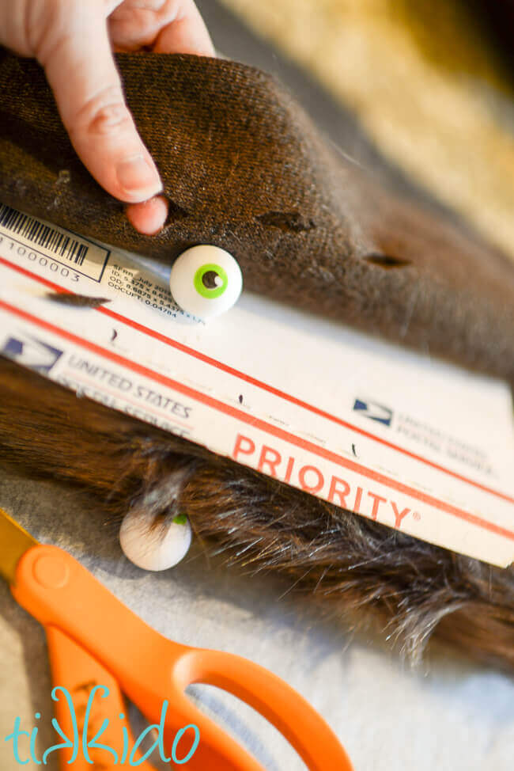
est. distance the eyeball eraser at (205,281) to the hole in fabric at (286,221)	0.036 m.
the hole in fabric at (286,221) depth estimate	0.243 m.
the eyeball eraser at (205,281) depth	0.239 m.
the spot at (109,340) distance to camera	0.228 m.
